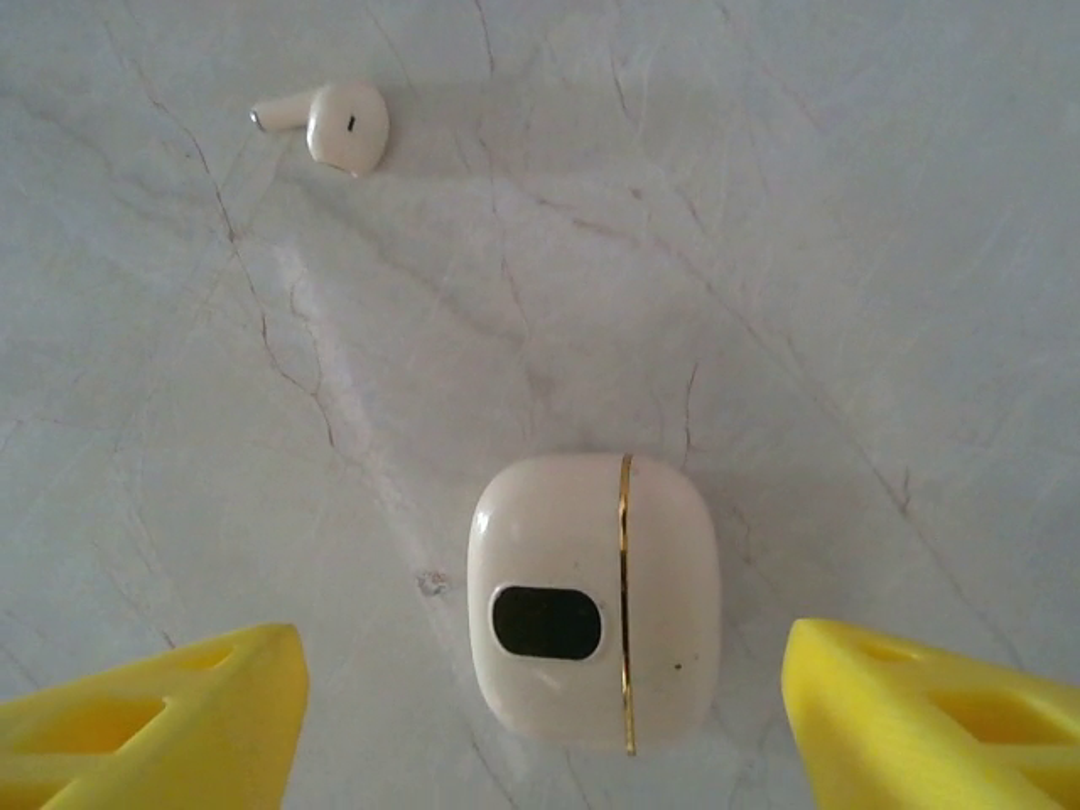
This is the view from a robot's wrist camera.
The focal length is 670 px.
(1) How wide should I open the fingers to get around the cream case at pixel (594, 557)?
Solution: 4.4 centimeters
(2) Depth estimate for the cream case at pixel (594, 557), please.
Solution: 11.1 centimeters
